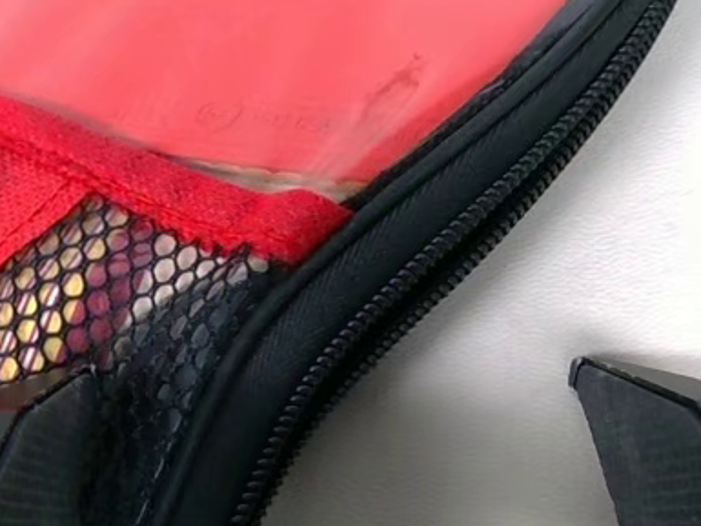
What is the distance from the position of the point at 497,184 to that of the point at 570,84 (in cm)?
1.7

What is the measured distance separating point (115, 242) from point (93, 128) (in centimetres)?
2.4

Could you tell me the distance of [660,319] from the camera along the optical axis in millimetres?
111

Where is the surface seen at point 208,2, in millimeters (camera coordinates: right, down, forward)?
(-24, -44, 125)

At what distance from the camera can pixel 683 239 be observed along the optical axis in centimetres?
11.5

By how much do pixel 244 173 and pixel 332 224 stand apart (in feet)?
0.068

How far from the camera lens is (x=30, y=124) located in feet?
0.386

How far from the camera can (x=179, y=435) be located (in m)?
0.087

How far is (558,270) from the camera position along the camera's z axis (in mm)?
116

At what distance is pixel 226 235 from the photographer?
0.093 metres

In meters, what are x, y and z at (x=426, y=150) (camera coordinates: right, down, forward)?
(0.010, -0.015, 0.100)

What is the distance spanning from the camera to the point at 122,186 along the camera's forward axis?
10.3 centimetres

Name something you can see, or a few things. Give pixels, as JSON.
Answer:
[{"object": "mesh", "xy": [81, 299]}]

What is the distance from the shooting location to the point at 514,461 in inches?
4.18

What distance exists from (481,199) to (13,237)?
72 millimetres
